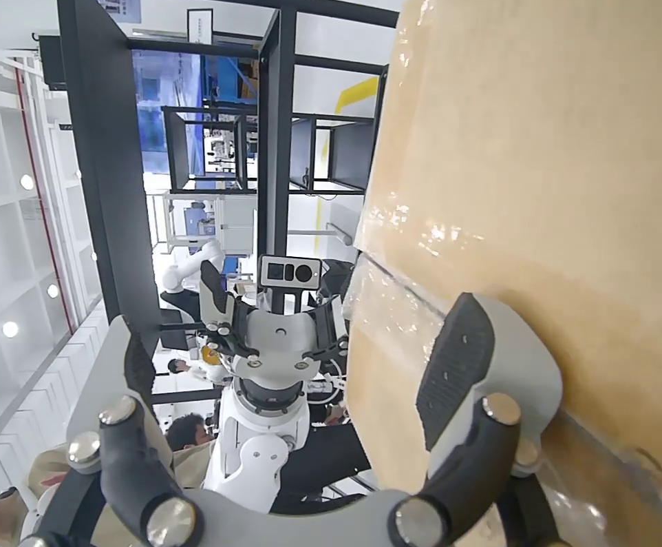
For the spot at pixel <435, 54> versus the spot at pixel <585, 40>, the deeper object is the spot at pixel <435, 54>.
The estimated distance from the spot at pixel <144, 399> to the spot at pixel <585, 40> is 13.9cm.
The estimated depth of the spot at pixel <420, 516> from the camera is 5.4cm.
Of the spot at pixel <310, 461> and the spot at pixel <103, 227>, the lower depth value goes to the spot at pixel <103, 227>.
Measured from the camera, the spot at pixel <144, 399> is 8.7cm away.
The 3D distance between the spot at pixel <435, 54> and the spot at pixel <420, 516> comes to 14.3cm.
The distance from the camera to the spot at pixel <464, 444> is 6.8cm.
Measured point to point, the spot at pixel <103, 227> and the spot at pixel <310, 461> are 67.9cm apart.
